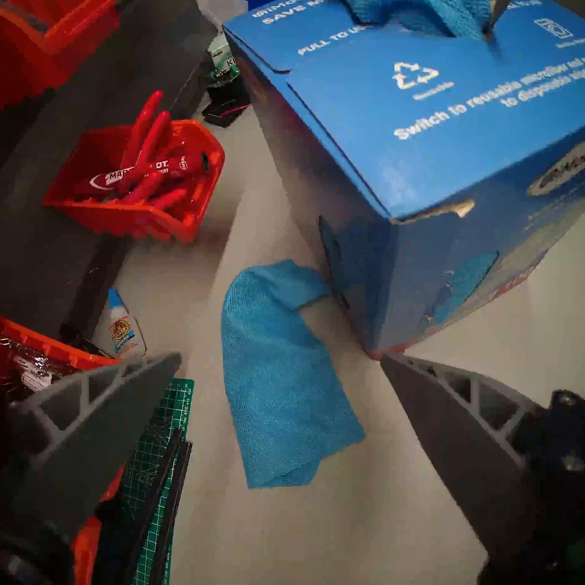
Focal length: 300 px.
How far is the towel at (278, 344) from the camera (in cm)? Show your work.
Physical span ≈ 22.1 cm
Endpoints: (260, 265), (311, 480)
Span in the image = √((311 − 260)² + (480 − 265)²) = 221 px
Depth = focal length × physical span ÷ span in the image = 300 × 22.1 ÷ 221 = 30.0 cm
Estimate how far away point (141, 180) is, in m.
0.27
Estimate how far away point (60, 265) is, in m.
0.31
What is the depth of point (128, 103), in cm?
37.2
